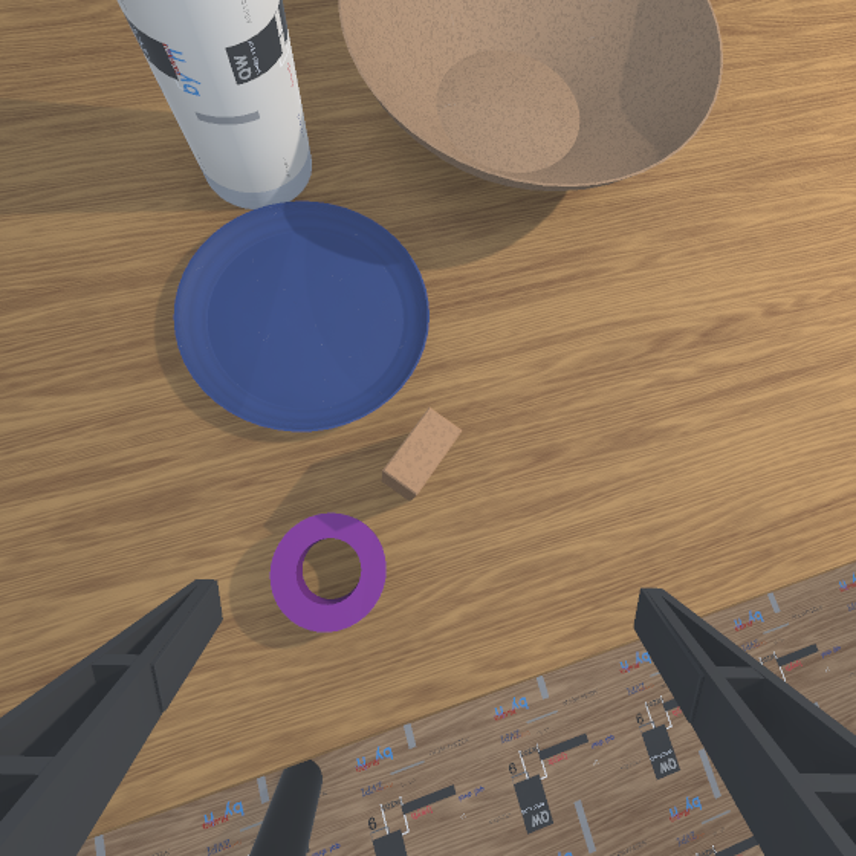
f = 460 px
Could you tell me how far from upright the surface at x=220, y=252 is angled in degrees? 65°.
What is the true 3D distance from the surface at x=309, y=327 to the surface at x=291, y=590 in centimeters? 14.7cm.
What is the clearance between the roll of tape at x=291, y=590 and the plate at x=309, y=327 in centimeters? 4.5cm.
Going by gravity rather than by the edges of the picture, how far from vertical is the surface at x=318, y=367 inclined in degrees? 90°.
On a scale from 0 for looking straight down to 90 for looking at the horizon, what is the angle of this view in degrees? 14°.
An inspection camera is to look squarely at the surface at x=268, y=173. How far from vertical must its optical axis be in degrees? 90°.
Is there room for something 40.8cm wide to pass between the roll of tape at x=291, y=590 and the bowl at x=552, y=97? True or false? False.
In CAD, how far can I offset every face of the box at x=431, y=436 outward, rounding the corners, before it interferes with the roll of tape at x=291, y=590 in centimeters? 2.4cm.
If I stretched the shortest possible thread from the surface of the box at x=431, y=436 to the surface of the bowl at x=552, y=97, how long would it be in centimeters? 12.4cm.
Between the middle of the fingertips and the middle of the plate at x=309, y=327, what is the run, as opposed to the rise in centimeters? 15.2cm.
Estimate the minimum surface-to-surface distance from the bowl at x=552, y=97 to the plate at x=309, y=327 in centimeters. 5.0cm.
